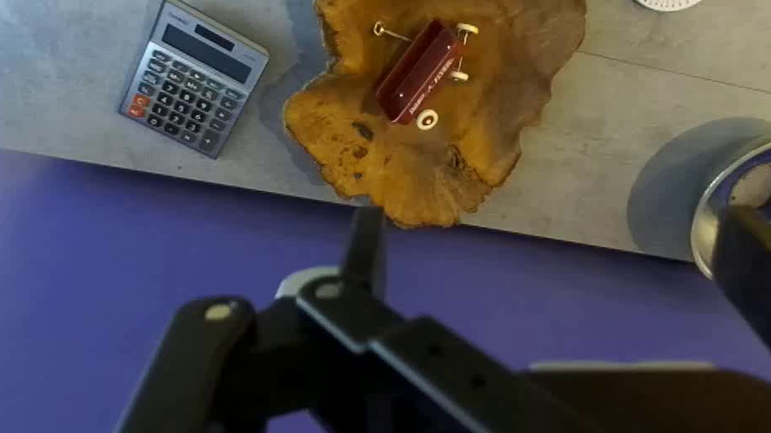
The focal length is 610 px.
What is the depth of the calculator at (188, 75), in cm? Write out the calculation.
Actual size ≈ 10.3 cm
Endpoints: (143, 53), (245, 104)
Size in the image = √((245 − 143)² + (104 − 53)²) = 114 px
Distance from the camera = focal length × actual size ÷ size in the image = 610 × 10.3 ÷ 114 = 55.1 cm
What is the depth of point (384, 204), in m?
0.625
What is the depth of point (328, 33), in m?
0.540
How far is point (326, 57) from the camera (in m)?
0.597
